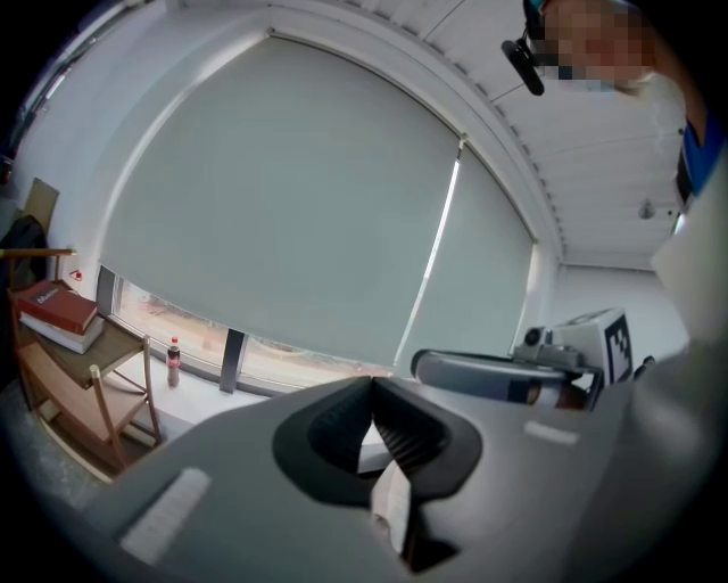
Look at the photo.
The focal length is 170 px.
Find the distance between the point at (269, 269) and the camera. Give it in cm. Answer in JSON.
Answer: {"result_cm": 64.4}
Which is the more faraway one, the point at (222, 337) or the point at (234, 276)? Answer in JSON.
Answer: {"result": "point at (222, 337)"}
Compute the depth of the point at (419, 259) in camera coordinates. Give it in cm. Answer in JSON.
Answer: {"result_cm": 94.0}
